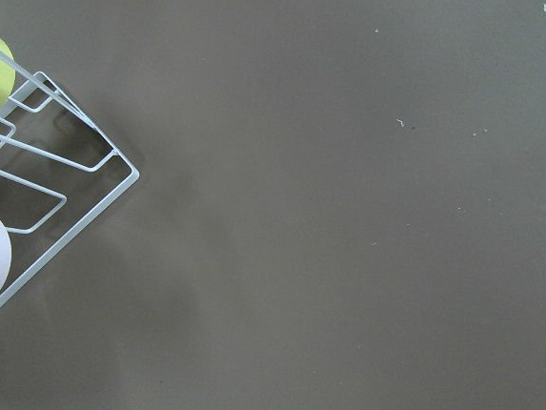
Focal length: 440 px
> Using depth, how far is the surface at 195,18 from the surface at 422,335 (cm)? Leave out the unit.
33.8
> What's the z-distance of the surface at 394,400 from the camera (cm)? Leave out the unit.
34.6
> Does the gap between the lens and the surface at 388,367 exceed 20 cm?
Yes.
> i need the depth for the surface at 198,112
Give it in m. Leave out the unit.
0.394
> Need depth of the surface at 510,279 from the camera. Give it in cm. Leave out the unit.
35.3
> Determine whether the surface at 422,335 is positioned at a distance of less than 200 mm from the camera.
No.
